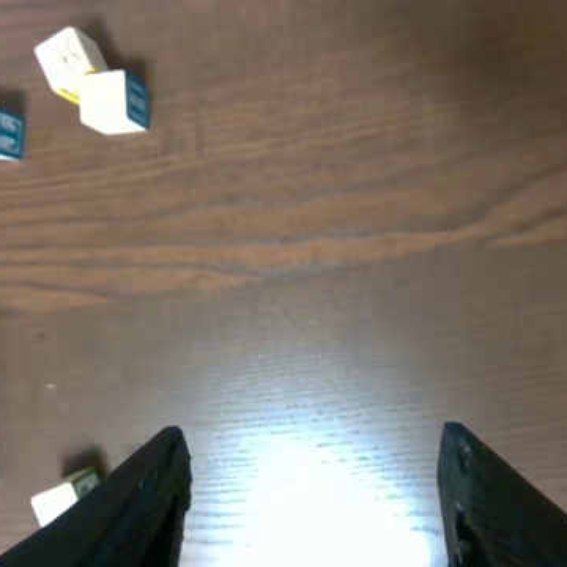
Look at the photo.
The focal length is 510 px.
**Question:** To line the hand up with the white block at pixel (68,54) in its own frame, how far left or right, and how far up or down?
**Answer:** 5.7 in to the left, 2.7 in up

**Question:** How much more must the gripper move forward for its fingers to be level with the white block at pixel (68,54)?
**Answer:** 10.4 in

